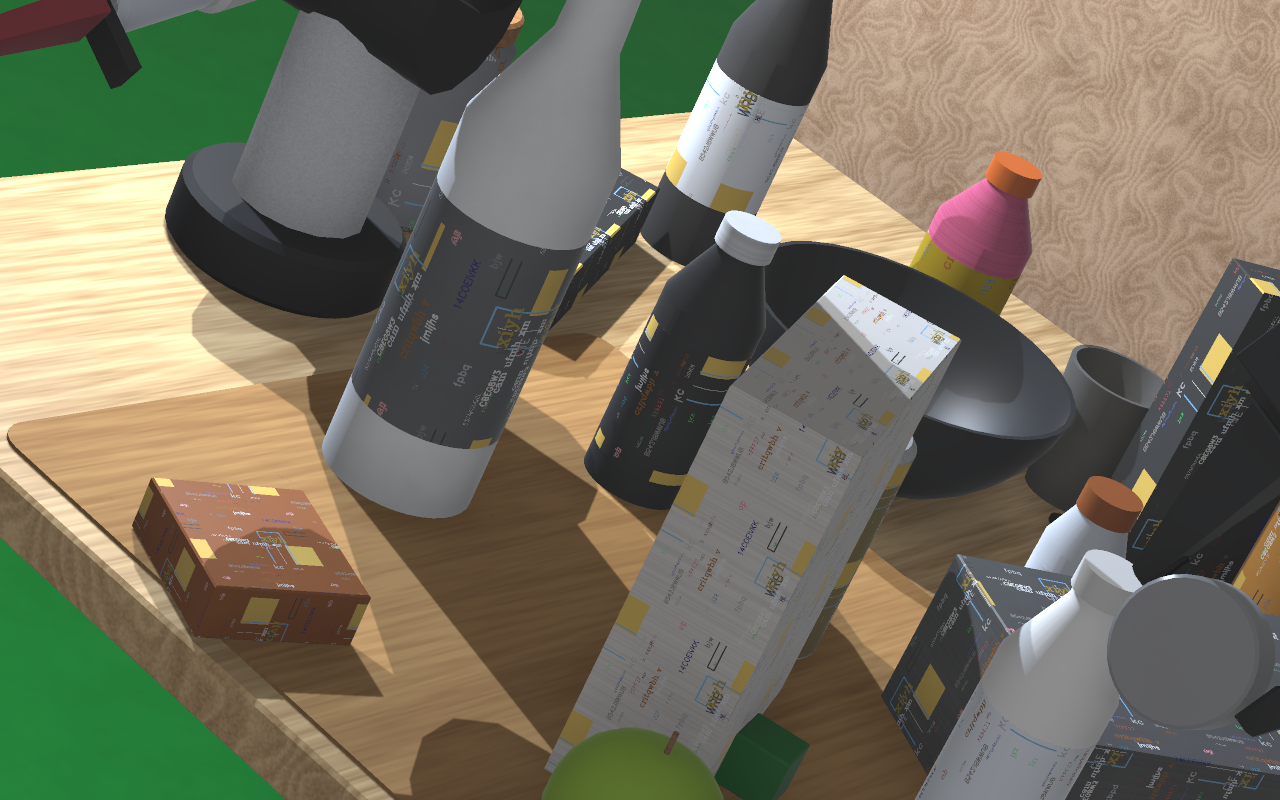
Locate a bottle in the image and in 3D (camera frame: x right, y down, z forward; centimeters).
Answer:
[1040,697], at (16.6, 12.3, 136.5)

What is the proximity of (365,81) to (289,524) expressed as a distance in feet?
0.98

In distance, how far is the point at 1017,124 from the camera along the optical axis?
2.10m

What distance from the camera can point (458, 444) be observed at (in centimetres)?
153.1

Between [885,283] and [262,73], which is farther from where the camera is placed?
[262,73]

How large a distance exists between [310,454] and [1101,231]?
695 mm

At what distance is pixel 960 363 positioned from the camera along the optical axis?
73.38 inches

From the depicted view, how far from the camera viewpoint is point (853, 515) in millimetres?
1414

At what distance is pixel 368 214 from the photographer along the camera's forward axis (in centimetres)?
173.3

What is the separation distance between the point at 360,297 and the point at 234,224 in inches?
3.02

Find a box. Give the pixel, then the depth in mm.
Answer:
[250, 563], 1395 mm

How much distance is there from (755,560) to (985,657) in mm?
207

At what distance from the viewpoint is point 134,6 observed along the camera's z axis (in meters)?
1.35

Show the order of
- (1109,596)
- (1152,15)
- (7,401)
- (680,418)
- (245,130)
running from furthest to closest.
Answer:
(245,130), (1152,15), (680,418), (7,401), (1109,596)

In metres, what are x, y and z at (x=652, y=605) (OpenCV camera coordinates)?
(0.005, 0.085, 1.362)

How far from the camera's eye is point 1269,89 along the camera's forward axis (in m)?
1.99

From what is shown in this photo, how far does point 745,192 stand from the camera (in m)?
1.92

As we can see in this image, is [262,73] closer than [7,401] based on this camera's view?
No

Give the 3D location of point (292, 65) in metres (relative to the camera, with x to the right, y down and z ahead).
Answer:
(-0.174, -0.168, 1.656)
